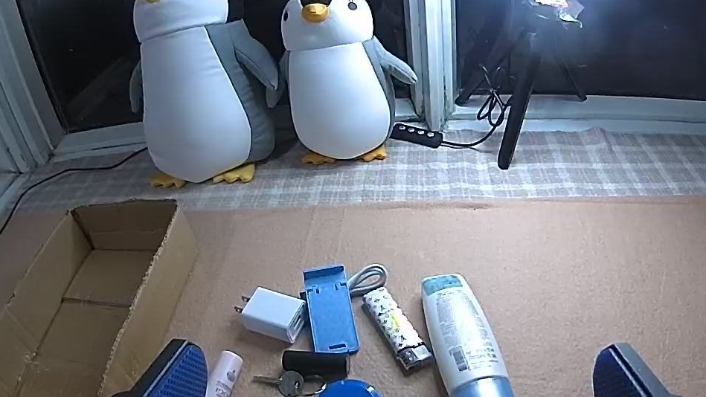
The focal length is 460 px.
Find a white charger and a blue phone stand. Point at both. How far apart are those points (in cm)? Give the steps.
White charger: pixel (272, 314), depth ≈ 35.7 cm
Blue phone stand: pixel (330, 309), depth ≈ 36.8 cm
Offset across the image ≈ 4.7 cm
Depth offset = 36.8 - 35.7 = 1.1 cm
Distance = √(offset across the image² + depth offset²) = √(4.7² + 1.1²) = 4.8 cm
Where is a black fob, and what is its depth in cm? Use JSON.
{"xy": [315, 365], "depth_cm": 33.0}
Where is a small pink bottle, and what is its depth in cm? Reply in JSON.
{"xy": [220, 391], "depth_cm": 30.9}
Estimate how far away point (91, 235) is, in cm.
44.9
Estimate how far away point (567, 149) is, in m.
0.55
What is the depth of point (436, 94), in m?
0.57
